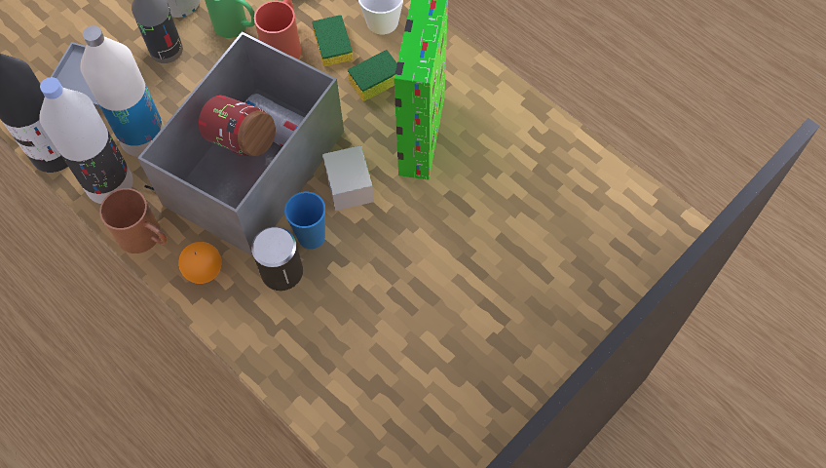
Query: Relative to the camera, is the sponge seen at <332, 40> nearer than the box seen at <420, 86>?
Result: No.
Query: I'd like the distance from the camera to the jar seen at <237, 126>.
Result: About 1.59 m.
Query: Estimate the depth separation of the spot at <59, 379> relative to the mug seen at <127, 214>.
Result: About 0.74 m.
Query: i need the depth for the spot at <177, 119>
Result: About 1.64 m.
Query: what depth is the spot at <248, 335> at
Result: About 1.63 m.
